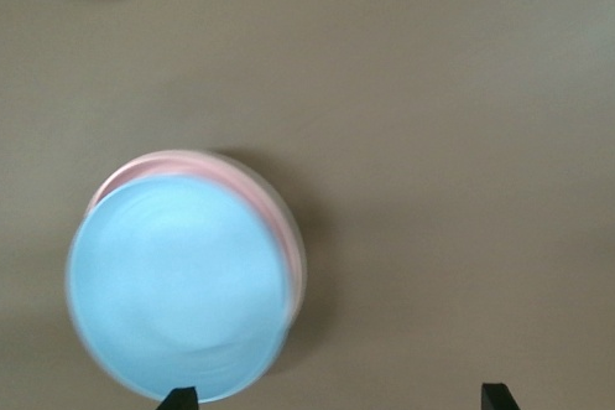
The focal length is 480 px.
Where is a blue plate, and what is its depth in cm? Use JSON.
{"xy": [178, 286], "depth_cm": 38.3}
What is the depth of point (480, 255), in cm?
40.2
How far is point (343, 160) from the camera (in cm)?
40.4
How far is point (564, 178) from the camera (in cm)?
38.3
